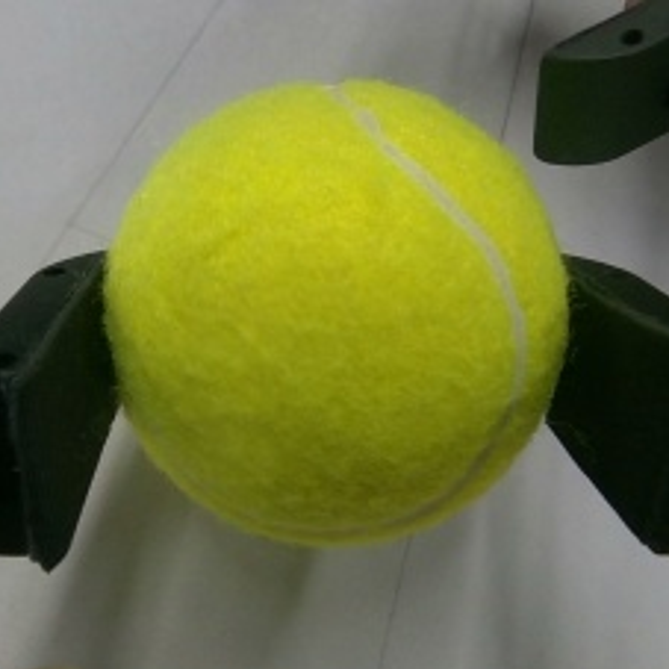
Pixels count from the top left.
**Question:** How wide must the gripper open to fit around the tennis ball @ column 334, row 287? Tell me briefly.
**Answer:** Best guess: 5.3 cm.

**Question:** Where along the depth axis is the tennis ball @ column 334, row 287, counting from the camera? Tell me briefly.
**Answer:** Looks like 6.1 cm.

